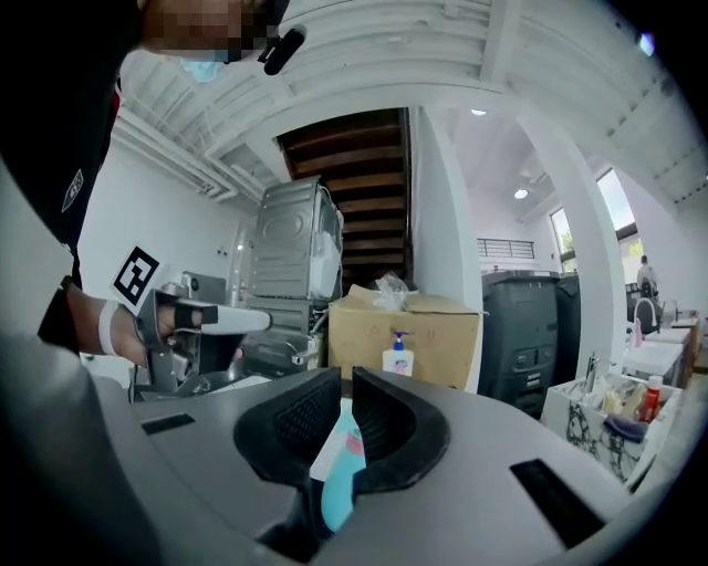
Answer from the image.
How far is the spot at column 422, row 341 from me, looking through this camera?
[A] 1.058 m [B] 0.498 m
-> [B]
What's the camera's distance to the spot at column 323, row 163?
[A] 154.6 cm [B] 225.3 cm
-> [A]
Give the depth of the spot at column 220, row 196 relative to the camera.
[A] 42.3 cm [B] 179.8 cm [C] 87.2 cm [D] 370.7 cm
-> [B]
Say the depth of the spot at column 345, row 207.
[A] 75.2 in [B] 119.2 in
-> [A]
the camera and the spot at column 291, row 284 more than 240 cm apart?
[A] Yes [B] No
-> [B]
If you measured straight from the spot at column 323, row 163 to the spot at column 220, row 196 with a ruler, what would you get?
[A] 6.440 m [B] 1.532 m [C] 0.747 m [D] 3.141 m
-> [B]
